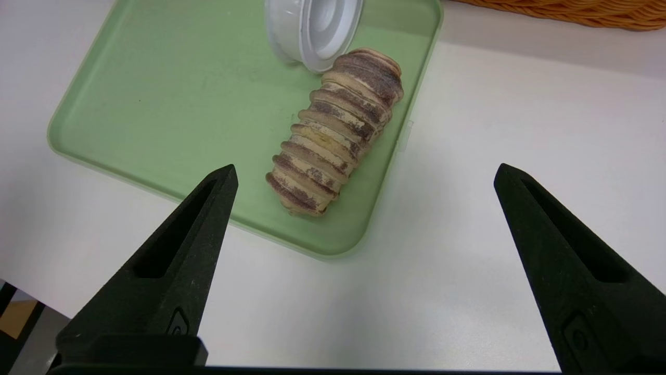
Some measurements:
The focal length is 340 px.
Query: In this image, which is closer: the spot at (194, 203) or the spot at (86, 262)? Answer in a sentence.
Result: It looks like the spot at (194, 203) is nearer.
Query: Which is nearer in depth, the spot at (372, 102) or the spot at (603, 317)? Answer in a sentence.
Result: That's the spot at (603, 317).
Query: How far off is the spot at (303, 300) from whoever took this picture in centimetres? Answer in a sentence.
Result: It's 28.2 centimeters away.
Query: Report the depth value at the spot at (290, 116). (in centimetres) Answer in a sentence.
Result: The spot at (290, 116) sits about 32.7 centimeters away.
